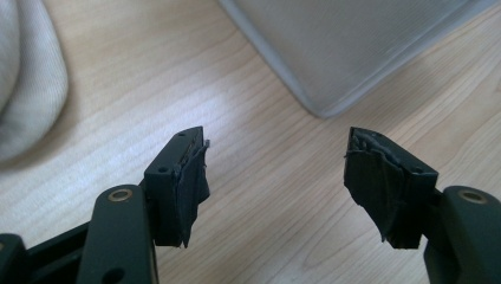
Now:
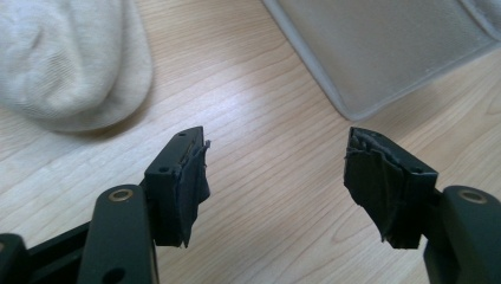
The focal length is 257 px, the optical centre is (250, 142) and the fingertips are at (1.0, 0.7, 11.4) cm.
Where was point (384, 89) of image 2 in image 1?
[346, 79]
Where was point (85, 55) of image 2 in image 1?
out of view
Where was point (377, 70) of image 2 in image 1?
[333, 56]
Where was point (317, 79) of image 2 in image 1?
[276, 72]
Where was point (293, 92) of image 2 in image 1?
[249, 90]
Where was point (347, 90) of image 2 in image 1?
[309, 82]
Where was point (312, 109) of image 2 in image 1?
[275, 107]
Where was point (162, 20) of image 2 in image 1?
[83, 23]
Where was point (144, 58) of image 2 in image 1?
[55, 71]
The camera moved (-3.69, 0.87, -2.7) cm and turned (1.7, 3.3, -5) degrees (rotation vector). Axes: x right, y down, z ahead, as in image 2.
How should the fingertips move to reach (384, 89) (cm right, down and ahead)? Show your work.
Same point in image 1: (346, 79)
Lens distortion: small
With the camera's turn undone = (346, 79) rotated by (-1.7, -3.3, 5) degrees = (334, 96)
Parallax in x = 334 - 384 = -50 px
Pixels from centre = 334 - 250 = 84 px
Depth = (focal length * move right - pixels from centre * move ahead) / parallax = (257 * (-3.69) - 84 * (-2.7)) / (-50) = (-948.33 - (-226.8)) / (-50) = -721.53 / (-50) = 14.4 cm
Right of the camera = (x - centre x) * depth / focal length = (384 - 250) * 14.4 / 257 = 7.5 cm
Down from the camera = (y - centre y) * depth / focal length = (89 - 142) * 14.4 / 257 = -3.0 cm
From the fingertips = (right, down, depth) - fingertips = (7.5, -3.0, 14.4) - (1.0, 0.7, 11.4) = (6.5, -3.7, 3.0) cm
Would the fingertips close on that exact spot? no
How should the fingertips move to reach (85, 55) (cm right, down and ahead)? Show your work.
Same point in image 1: out of view, so can't triangulate
Estimated depth ≈ 11.3 cm
Right of the camera = (x - centre x) * depth / focal length = (85 - 250) * 11.3 / 257 = -7.3 cm
Down from the camera = (y - centre y) * depth / focal length = (55 - 142) * 11.3 / 257 = -3.8 cm
From the fingertips = (right, down, depth) - fingertips = (-7.3, -3.8, 11.3) - (1.0, 0.7, 11.4) = (-8.3, -4.5, -0.1) cm
Would the fingertips close on that exact spot? no
